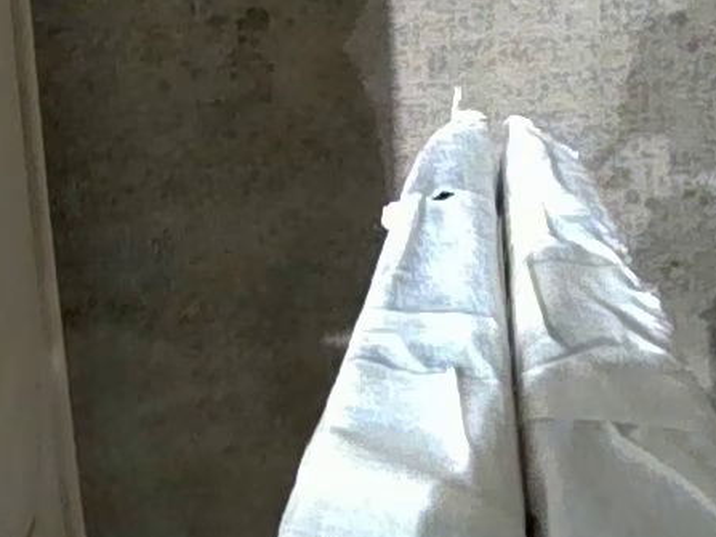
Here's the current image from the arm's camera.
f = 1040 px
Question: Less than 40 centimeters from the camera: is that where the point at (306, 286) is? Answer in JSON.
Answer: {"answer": false}

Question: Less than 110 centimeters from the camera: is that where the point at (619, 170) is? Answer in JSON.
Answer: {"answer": true}

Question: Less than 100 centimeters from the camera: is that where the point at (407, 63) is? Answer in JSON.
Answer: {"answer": true}

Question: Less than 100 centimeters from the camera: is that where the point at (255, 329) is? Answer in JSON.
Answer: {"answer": true}

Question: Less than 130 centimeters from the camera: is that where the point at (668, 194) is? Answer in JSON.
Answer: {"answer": true}

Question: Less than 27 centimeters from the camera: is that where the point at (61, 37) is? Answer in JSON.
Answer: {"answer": false}

